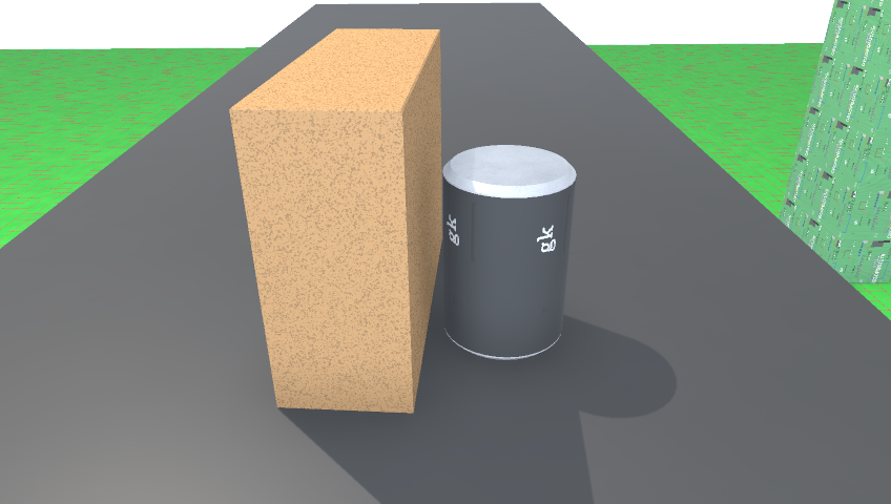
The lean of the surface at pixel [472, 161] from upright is 90 deg.
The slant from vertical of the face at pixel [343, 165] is 0 deg.
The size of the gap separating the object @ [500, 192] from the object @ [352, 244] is 10mm.
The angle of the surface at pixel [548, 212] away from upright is 0 deg.
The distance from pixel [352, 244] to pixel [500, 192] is 83mm.
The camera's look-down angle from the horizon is 28 deg.
